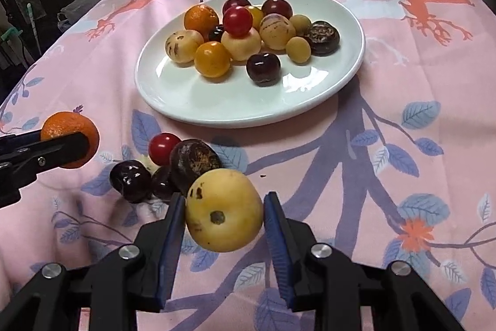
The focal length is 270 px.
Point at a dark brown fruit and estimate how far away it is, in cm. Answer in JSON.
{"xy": [194, 161], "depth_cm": 19.1}
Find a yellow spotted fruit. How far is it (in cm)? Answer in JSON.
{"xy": [223, 216], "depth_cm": 10.4}
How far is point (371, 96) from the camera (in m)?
0.225
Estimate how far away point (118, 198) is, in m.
0.225
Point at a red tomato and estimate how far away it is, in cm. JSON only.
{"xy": [164, 148], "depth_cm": 21.9}
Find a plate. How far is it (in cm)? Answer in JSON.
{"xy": [230, 104], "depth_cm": 25.8}
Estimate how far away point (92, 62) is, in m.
0.409
